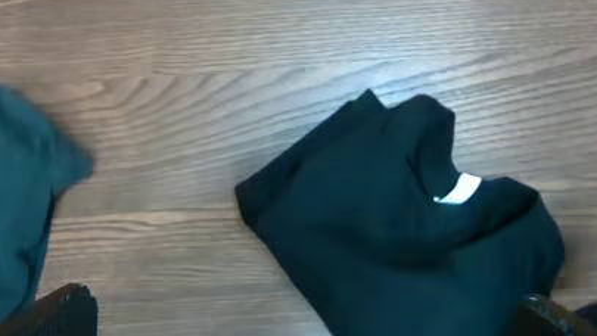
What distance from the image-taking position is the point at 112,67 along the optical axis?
443mm

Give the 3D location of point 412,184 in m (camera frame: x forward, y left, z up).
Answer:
(0.415, -0.099, -0.014)

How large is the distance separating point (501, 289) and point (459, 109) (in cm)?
16.1

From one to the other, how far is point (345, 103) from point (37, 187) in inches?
10.74

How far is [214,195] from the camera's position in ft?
1.43

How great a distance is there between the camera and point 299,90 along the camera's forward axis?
1.444 feet

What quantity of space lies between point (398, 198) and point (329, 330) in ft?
0.43

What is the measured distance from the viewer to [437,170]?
0.42m

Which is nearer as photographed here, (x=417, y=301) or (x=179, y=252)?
(x=417, y=301)

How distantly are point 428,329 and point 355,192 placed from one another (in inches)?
5.01

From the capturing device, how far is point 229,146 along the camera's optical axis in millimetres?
438

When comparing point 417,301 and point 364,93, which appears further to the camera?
point 364,93

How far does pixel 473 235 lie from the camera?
0.41 m

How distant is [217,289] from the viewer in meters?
0.43

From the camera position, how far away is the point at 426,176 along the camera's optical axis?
42.0 centimetres

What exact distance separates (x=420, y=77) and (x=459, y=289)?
0.625 ft

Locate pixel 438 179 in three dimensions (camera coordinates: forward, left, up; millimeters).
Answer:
(422, -124, -9)

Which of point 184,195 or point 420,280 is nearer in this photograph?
point 420,280

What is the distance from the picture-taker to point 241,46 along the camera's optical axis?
0.44 m

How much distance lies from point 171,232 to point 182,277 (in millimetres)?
41

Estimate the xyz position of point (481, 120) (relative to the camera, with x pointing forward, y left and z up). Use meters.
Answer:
(0.437, -0.169, 0.044)
